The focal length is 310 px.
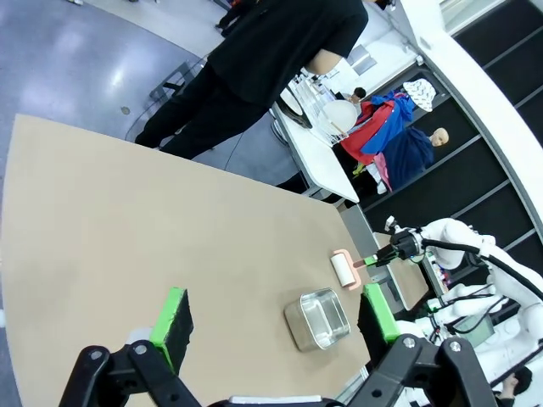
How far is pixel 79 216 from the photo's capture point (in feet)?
1.260

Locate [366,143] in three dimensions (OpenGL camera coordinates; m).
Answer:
(0.691, 0.464, -2.111)

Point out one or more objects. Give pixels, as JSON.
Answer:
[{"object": "small square steel pan", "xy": [318, 319]}]

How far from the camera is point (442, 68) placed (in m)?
3.941

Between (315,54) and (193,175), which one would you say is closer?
(193,175)

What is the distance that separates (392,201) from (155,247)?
4611mm

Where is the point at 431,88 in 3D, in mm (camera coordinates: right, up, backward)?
(1382, 1030, -2266)

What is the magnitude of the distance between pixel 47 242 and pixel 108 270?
3.79 inches

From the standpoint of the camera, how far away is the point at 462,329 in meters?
1.820

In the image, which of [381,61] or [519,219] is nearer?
[519,219]

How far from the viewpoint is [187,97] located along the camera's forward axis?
1.336 meters

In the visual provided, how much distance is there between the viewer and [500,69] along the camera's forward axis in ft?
11.025

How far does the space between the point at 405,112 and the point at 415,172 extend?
101.5 cm

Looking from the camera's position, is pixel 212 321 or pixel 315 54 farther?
pixel 315 54

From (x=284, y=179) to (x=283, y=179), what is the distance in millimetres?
26

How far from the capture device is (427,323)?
178.5cm

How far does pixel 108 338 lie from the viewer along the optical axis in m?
0.327

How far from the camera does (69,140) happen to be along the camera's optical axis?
0.429 meters
